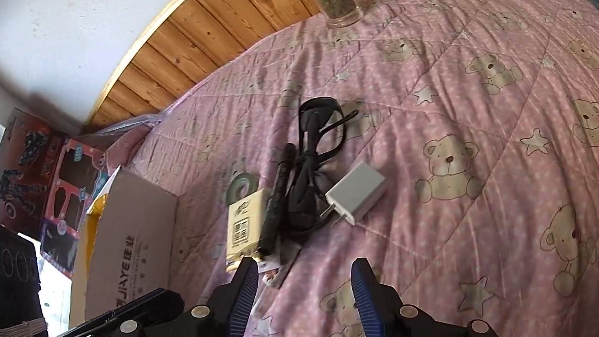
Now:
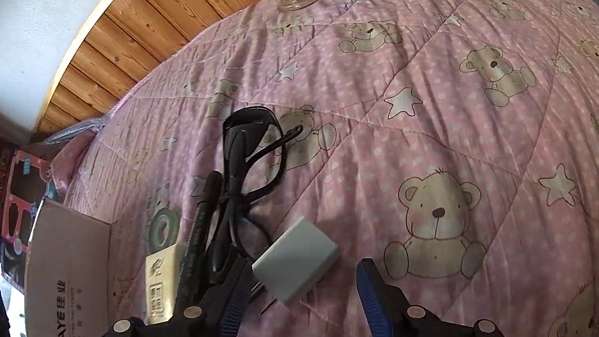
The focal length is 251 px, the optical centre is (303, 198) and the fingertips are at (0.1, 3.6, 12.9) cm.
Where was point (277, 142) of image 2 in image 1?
[340, 121]
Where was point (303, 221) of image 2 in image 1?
[362, 163]
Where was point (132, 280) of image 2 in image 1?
[203, 236]
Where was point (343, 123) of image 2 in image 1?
[385, 109]
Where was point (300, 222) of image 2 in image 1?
[360, 164]
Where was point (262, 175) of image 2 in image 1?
[329, 144]
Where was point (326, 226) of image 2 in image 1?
[376, 172]
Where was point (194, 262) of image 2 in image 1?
[279, 198]
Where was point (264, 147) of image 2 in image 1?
[331, 124]
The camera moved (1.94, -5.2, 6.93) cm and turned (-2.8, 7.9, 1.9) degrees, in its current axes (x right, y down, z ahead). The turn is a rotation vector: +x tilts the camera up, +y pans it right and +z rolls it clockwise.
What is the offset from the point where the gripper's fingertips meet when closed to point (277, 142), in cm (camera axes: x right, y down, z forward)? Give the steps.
In image 1: (340, 121)
Lens distortion: too large to triangulate
Depth by eye ≈ 18.0 cm
Right of the camera = (x − centre x) × depth ÷ focal length = (277 − 303) × 18.0 ÷ 251 = -1.9 cm
Down from the camera = (y − centre y) × depth ÷ focal length = (142 − 198) × 18.0 ÷ 251 = -4.0 cm
Offset = (right, down, depth) − fingertips = (-1.9, -4.0, 18.0) − (0.1, 3.6, 12.9) = (-2.0, -7.6, 5.1) cm
Would the fingertips close on that exact spot? no
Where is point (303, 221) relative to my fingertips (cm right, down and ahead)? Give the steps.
In image 1: (362, 163)
Lens distortion: small
Without the rotation = (362, 163) rotated by (2.8, -7.9, -1.9) degrees = (325, 150)
Disparity in y = 150 − 221 = -71 px
Pixels from centre = 150 − 198 = -48 px
Depth = (focal length × move down − pixels from centre × move ahead) ÷ disparity = (251 × (-5.2) − (-48) × 6.93) ÷ (-71) = (-1305.2 − (-332.64)) ÷ (-71) = -972.56 ÷ (-71) = 13.7 cm
Right of the camera = (x − centre x) × depth ÷ focal length = (303 − 303) × 13.7 ÷ 251 = 0.0 cm
Down from the camera = (y − centre y) × depth ÷ focal length = (221 − 198) × 13.7 ÷ 251 = 1.3 cm
Offset = (right, down, depth) − fingertips = (0.0, 1.3, 13.7) − (0.1, 3.6, 12.9) = (-0.1, -2.3, 0.8) cm
Would the fingertips close on that exact spot? no
